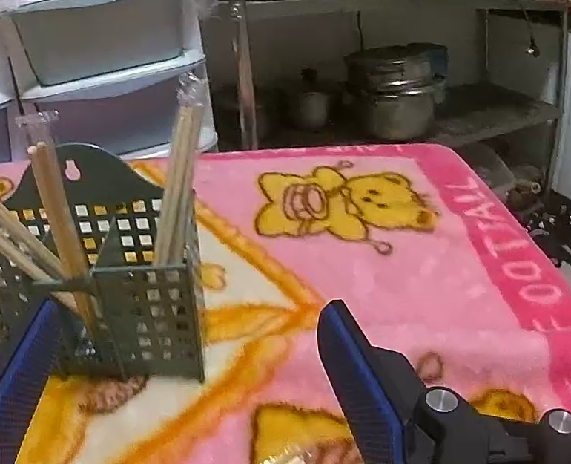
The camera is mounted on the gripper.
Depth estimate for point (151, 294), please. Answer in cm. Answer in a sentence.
Point (151, 294) is at a depth of 27.5 centimetres.
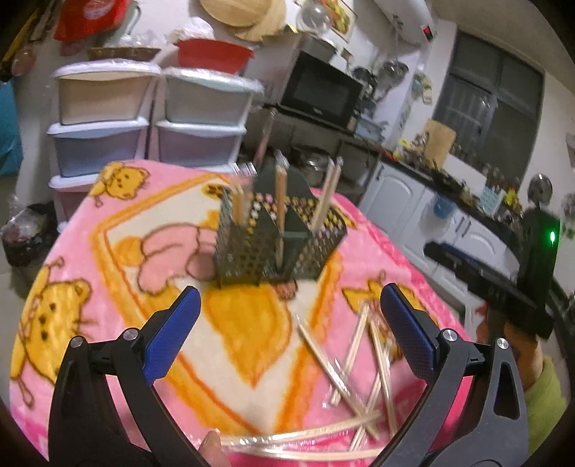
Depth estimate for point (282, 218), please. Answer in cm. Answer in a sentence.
Point (282, 218) is at a depth of 26.7 centimetres.
